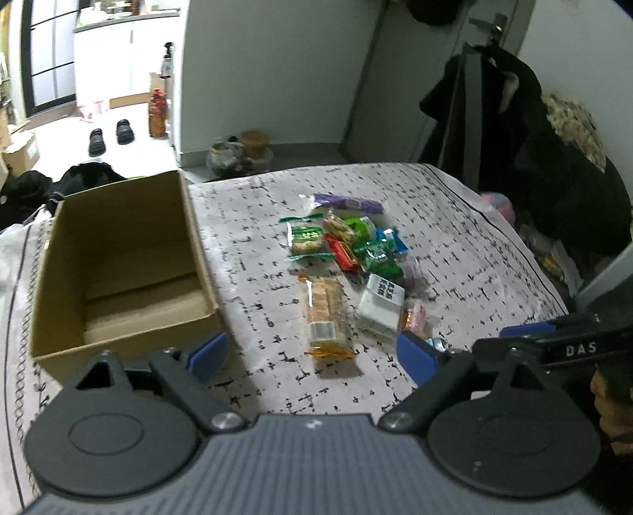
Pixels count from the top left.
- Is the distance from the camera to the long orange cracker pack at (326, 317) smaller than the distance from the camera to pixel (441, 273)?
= yes
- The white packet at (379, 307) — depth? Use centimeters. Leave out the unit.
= 31.5
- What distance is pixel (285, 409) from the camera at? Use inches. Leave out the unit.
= 9.3
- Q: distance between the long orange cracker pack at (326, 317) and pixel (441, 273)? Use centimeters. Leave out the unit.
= 20.8
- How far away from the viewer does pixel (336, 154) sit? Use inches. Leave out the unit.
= 63.2
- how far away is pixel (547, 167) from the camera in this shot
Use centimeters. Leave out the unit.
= 43.2
